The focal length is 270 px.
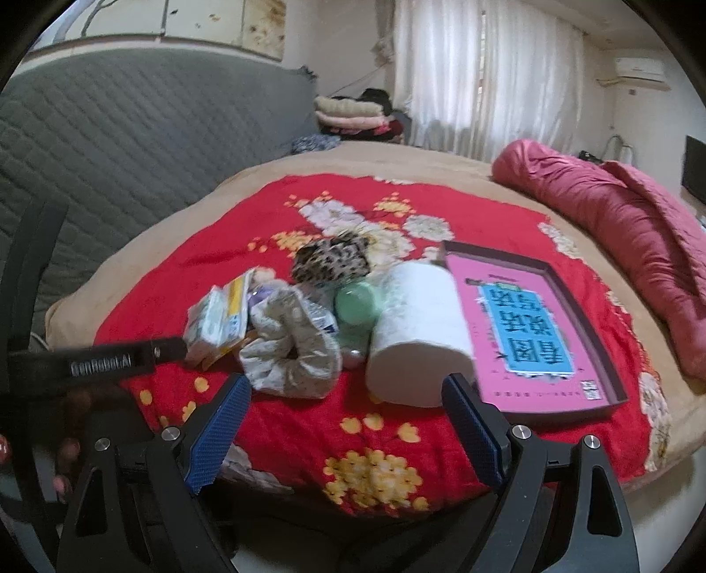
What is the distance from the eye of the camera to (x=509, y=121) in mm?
2001

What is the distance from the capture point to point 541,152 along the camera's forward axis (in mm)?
844

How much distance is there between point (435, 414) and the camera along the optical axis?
22.4 cm

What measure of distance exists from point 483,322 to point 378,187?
1.767 ft

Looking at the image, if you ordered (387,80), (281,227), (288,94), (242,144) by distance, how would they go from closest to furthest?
(281,227)
(242,144)
(288,94)
(387,80)

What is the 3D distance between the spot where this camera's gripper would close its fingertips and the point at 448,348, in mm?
94

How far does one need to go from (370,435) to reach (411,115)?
9.504ft

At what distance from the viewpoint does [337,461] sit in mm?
205

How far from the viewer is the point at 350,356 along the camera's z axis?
0.255m

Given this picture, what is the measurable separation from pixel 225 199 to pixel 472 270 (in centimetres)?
63.8

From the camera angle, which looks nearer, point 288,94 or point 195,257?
point 195,257

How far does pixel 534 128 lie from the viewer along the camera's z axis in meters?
1.965

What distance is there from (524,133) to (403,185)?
262.4 centimetres

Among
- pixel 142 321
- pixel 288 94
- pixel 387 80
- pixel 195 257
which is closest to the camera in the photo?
pixel 142 321

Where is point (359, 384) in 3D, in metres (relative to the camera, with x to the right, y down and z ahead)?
(0.011, 0.077, 0.248)

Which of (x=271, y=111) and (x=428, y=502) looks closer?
(x=428, y=502)

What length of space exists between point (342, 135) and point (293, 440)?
2017 mm

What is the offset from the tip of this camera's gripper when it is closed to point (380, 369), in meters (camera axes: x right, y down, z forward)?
(0.025, 0.017, 0.082)

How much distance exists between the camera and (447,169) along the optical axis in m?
1.119

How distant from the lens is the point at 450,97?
6.650ft

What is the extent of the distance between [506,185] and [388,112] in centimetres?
167.1

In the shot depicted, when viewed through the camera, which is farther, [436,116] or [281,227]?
[436,116]

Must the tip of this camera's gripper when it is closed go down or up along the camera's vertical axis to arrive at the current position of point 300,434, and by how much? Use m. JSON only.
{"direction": "down", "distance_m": 0.079}

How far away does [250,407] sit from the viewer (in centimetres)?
22.6

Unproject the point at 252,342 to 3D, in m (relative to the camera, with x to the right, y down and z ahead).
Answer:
(-0.087, 0.037, 0.235)

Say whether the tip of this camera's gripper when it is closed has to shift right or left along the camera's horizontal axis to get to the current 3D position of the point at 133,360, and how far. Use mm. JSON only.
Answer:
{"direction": "left", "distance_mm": 108}

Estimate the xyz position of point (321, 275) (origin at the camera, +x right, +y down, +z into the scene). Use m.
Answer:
(-0.022, -0.022, 0.228)
